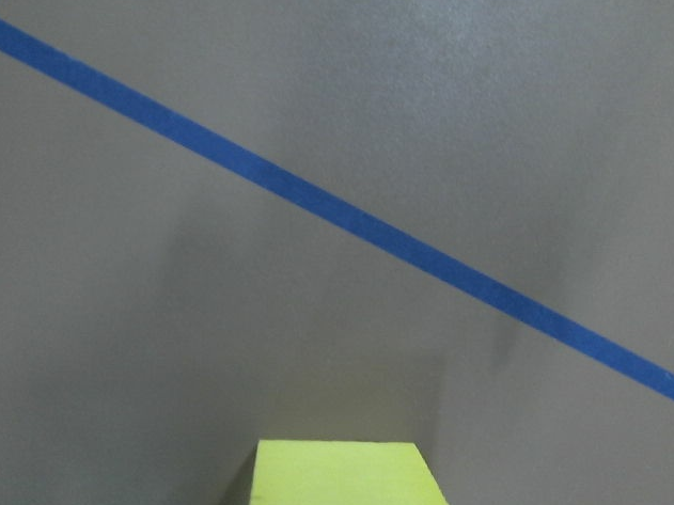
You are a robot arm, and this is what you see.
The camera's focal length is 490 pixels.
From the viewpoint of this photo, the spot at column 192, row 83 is 18 cm away.
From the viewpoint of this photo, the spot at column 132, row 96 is 18 cm away.
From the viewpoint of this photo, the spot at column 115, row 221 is 18 cm away.
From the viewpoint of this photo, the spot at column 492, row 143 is 19 cm away.
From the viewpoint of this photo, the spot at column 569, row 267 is 20 cm away.
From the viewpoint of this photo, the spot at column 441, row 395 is 20 cm away.
